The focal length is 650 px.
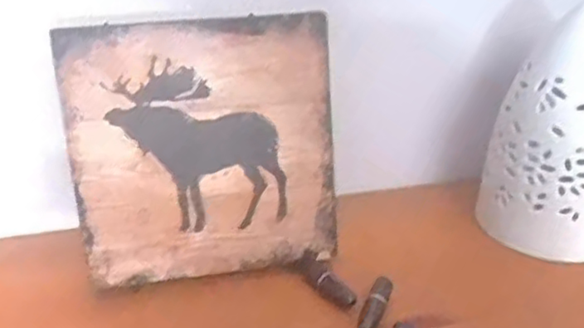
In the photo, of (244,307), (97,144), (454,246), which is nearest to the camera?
(97,144)

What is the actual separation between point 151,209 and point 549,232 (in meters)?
0.434

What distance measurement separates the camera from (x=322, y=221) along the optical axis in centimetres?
68.2

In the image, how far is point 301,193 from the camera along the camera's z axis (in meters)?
0.671

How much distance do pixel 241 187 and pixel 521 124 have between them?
1.007ft

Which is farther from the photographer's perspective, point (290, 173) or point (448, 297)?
point (448, 297)

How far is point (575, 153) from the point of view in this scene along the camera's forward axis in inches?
26.24

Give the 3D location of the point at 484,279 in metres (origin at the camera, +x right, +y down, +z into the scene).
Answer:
(0.229, 0.137, 0.765)

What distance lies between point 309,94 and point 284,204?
116 millimetres

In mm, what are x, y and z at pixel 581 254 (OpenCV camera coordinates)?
(332, 104, 738)

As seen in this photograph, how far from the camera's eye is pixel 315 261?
0.695 meters

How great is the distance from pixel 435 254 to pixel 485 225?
0.229 ft

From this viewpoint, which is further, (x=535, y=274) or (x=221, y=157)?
(x=535, y=274)

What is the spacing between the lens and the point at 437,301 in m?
0.813

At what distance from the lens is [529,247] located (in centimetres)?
74.3

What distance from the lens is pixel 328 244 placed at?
69.2 cm

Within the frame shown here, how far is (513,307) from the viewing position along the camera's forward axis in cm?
76.7

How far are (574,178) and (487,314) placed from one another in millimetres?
203

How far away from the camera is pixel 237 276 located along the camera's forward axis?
2.221 feet

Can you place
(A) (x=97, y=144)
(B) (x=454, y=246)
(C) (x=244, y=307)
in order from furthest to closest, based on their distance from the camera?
(B) (x=454, y=246) → (C) (x=244, y=307) → (A) (x=97, y=144)

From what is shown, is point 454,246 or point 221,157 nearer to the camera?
point 221,157

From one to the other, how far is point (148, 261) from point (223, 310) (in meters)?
0.094

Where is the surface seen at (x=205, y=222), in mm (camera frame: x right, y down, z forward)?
(-88, 59, 661)
